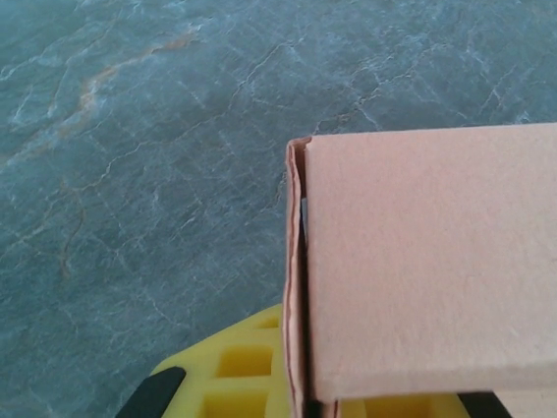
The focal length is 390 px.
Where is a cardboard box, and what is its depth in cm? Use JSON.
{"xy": [464, 265], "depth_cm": 5.0}
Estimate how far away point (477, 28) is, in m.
0.359
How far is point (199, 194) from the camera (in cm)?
19.0
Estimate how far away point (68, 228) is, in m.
0.162
